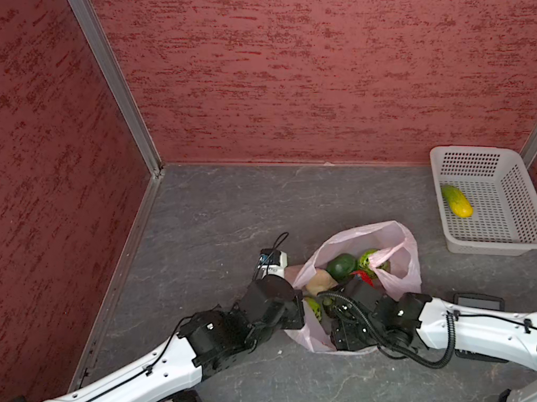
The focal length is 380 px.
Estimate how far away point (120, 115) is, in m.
1.080
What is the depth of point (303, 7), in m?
0.876
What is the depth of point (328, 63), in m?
0.989
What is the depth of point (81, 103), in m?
0.893
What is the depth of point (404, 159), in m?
1.264
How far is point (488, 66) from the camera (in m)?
1.006
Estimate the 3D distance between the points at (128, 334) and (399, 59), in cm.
93.9
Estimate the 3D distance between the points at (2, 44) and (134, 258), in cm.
55.8
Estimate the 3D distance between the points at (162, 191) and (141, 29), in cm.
46.7
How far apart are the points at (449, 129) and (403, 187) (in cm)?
22.2
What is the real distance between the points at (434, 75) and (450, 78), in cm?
4.8
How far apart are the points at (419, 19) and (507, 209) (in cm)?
59.2
